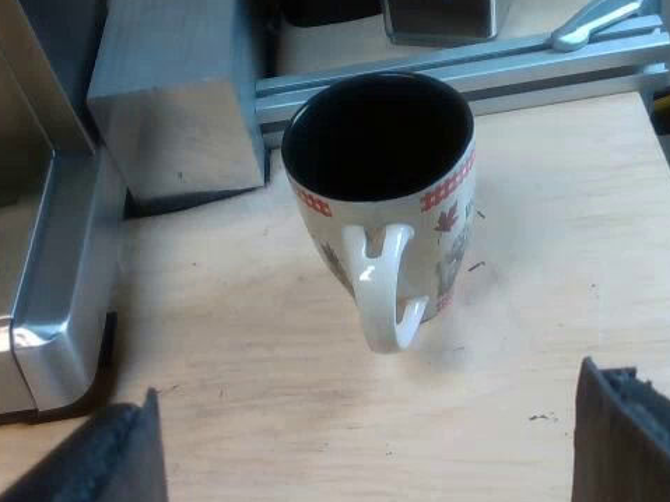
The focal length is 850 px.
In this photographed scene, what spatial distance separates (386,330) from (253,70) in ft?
0.777

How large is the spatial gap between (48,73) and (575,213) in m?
0.274

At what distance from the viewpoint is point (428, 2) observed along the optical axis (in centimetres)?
55.4

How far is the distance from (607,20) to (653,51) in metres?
0.031

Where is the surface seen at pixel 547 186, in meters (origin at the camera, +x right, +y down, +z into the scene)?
(0.115, -0.035, 0.463)

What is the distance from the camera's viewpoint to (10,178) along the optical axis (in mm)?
458

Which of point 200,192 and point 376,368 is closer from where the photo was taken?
point 376,368

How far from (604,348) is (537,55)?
193mm

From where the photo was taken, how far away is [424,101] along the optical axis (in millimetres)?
384

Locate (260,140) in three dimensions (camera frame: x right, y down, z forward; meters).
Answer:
(-0.044, -0.065, 0.506)

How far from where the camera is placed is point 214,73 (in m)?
0.451

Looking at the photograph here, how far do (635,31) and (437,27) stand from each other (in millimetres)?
126

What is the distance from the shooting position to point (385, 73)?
388 millimetres

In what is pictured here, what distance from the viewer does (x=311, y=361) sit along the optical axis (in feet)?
1.347

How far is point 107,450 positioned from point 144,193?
41.8cm

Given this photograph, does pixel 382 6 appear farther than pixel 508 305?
Yes

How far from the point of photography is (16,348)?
14.90 inches

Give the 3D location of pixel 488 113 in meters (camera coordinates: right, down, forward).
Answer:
(0.092, -0.082, 0.514)

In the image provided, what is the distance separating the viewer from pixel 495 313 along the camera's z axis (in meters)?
0.409

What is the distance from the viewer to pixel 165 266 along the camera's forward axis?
18.71 inches

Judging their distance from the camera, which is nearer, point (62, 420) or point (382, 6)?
point (62, 420)
